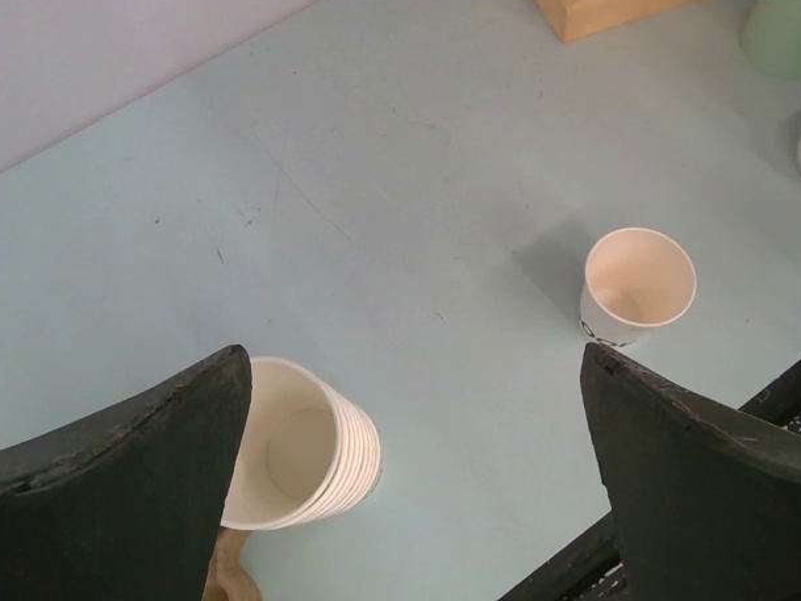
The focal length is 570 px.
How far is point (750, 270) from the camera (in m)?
0.57
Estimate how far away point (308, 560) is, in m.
0.49
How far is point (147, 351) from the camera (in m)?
0.58
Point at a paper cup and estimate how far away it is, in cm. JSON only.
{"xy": [641, 275], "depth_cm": 52.0}
